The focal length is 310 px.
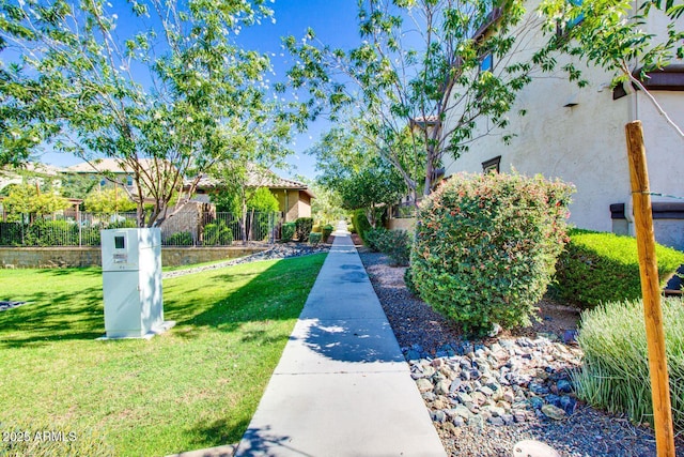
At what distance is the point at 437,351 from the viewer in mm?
4148

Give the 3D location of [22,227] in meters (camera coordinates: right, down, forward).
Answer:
(-17.24, -0.06, 16.83)

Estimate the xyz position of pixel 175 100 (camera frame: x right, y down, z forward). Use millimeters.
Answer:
(-3234, -2496, 6059)

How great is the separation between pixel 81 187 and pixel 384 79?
4076 centimetres

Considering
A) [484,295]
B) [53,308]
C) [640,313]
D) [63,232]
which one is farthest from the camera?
[63,232]

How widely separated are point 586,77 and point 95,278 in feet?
57.5

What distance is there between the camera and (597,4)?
4.07 metres

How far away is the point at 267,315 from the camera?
6.11 meters

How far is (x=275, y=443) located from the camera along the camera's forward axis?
2.57 m

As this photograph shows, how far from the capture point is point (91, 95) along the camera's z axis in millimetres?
5238

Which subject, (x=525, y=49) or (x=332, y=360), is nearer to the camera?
(x=332, y=360)

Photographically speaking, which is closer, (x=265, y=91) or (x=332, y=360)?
(x=332, y=360)

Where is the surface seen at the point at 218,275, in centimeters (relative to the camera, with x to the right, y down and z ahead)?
(-442, 168, 1115)

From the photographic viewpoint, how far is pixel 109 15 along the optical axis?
570 centimetres

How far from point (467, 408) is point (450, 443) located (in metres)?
0.52

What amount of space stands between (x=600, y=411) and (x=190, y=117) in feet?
22.0

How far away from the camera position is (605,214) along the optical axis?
6680 mm

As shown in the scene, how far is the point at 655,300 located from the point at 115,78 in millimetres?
7558

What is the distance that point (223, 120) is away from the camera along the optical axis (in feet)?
25.4

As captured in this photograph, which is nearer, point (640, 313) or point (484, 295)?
point (640, 313)

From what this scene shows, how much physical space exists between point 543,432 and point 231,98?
7.09 metres

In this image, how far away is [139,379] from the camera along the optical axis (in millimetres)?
3785

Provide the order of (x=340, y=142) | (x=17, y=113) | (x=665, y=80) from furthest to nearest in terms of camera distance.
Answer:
1. (x=340, y=142)
2. (x=665, y=80)
3. (x=17, y=113)
